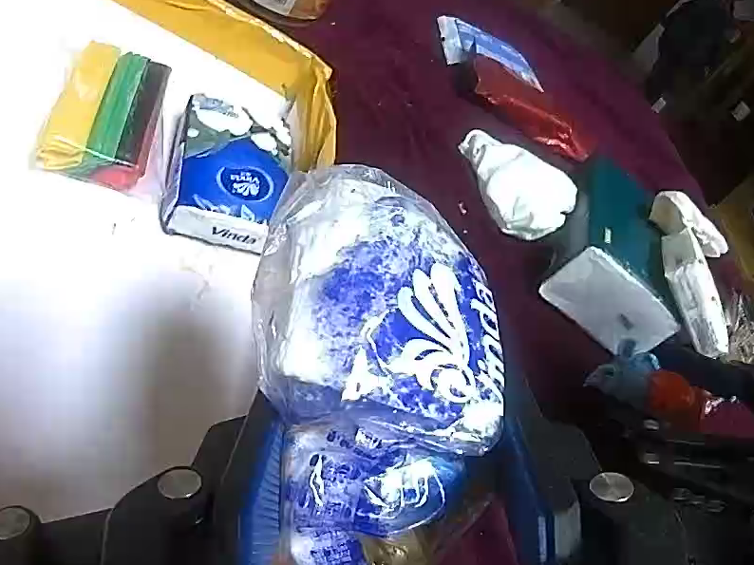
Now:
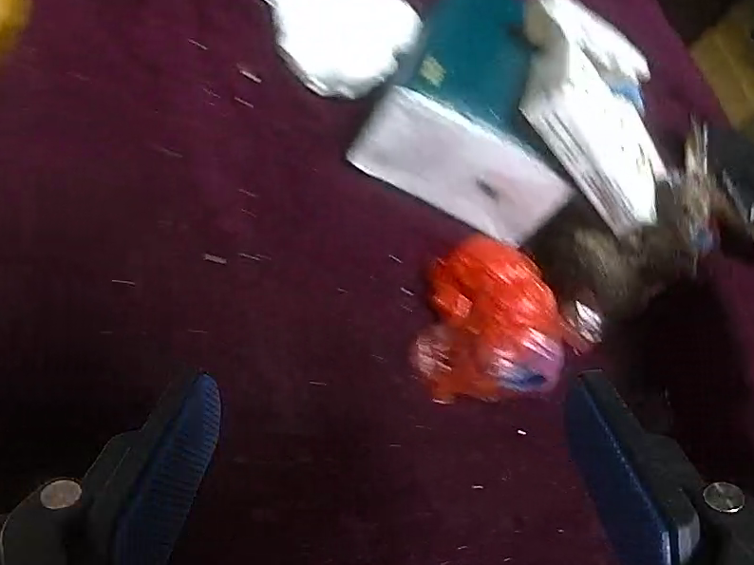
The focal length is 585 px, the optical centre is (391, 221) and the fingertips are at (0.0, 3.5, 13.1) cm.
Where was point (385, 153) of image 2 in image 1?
[565, 288]
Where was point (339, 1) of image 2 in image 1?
[531, 167]
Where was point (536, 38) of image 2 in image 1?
[657, 218]
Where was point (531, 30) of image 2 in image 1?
[655, 212]
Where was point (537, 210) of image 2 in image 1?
[651, 339]
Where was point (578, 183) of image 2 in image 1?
[687, 324]
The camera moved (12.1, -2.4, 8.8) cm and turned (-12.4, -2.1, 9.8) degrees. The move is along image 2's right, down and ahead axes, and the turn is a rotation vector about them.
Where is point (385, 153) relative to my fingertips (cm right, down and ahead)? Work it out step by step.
In image 1: (565, 288)
Lens distortion: small
Without the rotation = (565, 288) rotated by (12.4, 2.1, -9.8) degrees = (587, 128)
Shift in x = 587 - 385 = 202 px
Pixels from centre = 587 - 391 = 196 px
Depth = (focal length * move right - pixels from centre * move ahead) / shift = (585 * 12.1 - 196 * 8.8) / 202 = (7078.5 - 1724.8) / 202 = 5353.7 / 202 = 26.5 cm
Right of the camera = (x - centre x) * depth / focal length = (385 - 391) * 26.5 / 585 = -0.3 cm
Down from the camera = (y - centre y) * depth / focal length = (153 - 221) * 26.5 / 585 = -3.1 cm
Offset = (right, down, depth) - fingertips = (-0.3, -3.1, 26.5) - (0.0, 3.5, 13.1) = (-0.3, -6.6, 13.4) cm
Between the fingers? no
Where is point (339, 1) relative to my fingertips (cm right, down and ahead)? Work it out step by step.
In image 1: (531, 167)
Lens distortion: small
Without the rotation = (531, 167) rotated by (12.4, 2.1, -9.8) degrees = (538, 7)
Shift in x = 538 - 339 = 199 px
Pixels from centre = 538 - 391 = 147 px
Depth = (focal length * move right - pixels from centre * move ahead) / shift = (585 * 12.1 - 147 * 8.8) / 199 = (7078.5 - 1293.6) / 199 = 5784.9 / 199 = 29.1 cm
Right of the camera: about -2.7 cm
Down from the camera: about -11.5 cm
Offset = (right, down, depth) - fingertips = (-2.7, -11.5, 29.1) - (0.0, 3.5, 13.1) = (-2.7, -15.0, 16.0) cm
Between the fingers? no
